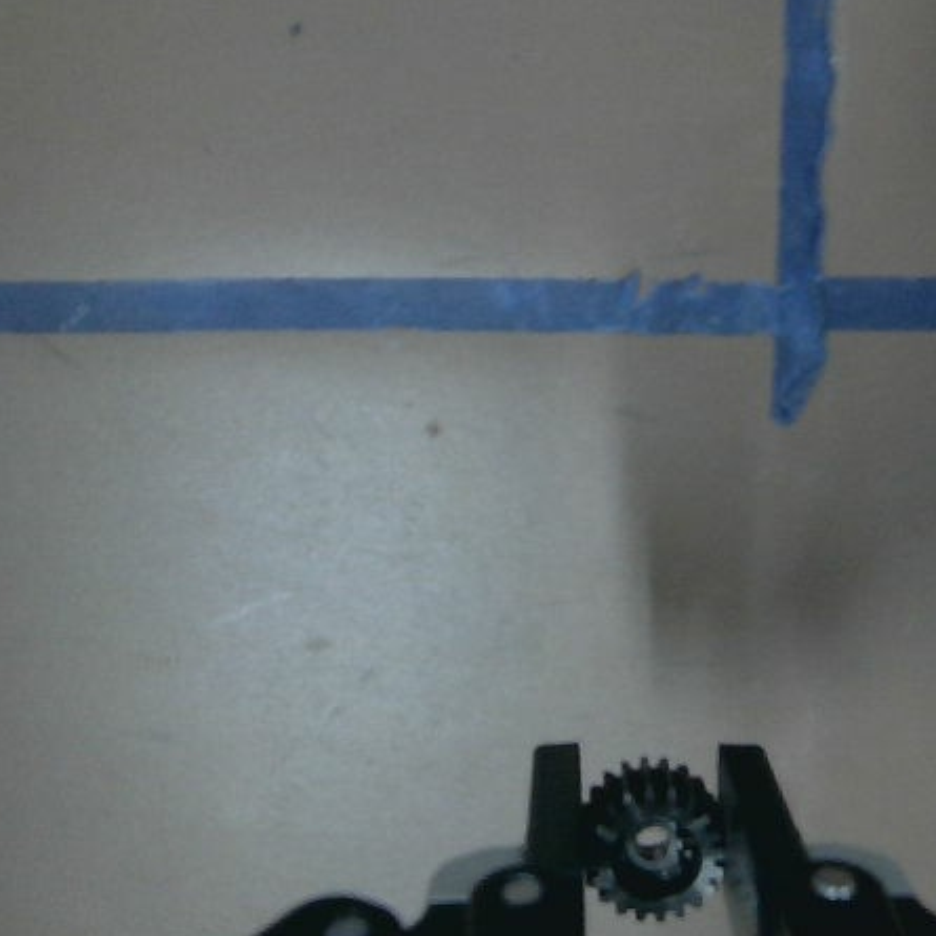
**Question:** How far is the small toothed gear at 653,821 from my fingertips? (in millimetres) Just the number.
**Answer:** 15

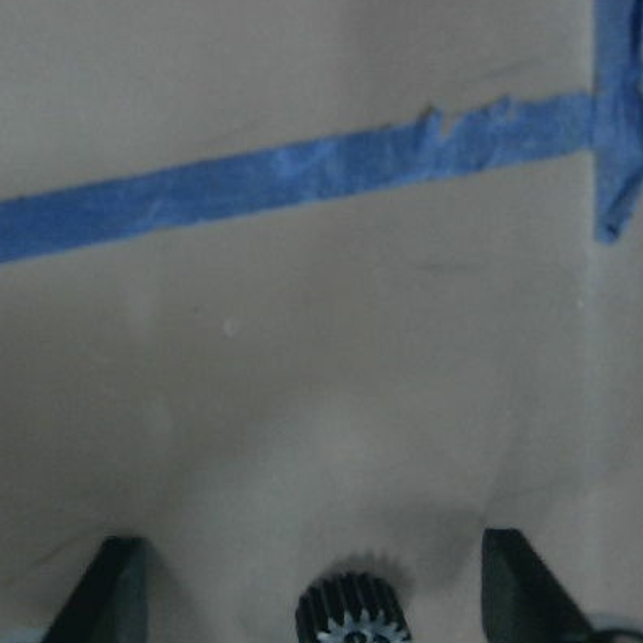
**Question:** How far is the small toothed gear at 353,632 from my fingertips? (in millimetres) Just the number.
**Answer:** 18

